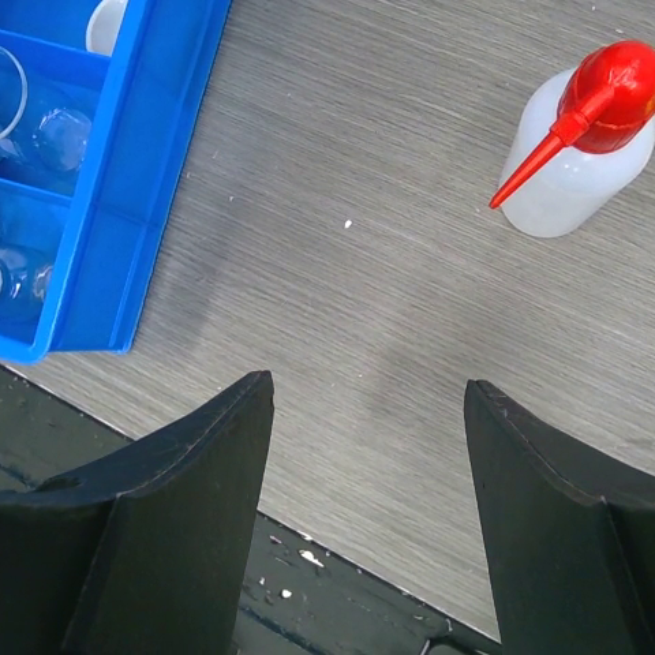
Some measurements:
[request] How far in the gripper's pointing direction does the blue plastic compartment tray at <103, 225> lie beyond the fingertips (cm)? Just the number.
[reply] 15.0
[request] Teleop check — nudging the hand 60 centimeters forward, would it still be short of the small white cup at <103, 30>? (yes/no)
[reply] No
[request] fingertips—the red-capped squeeze bottle distance (cm)? Just the number.
[reply] 13.8
[request] The gripper needs to line up with the blue plastic compartment tray; what side-to-side move does that take (cm)?
[reply] left: 15.0
[request] how far is the small white cup at <103, 30> off the gripper centerline, left or right (cm)?
[reply] left: 17.3
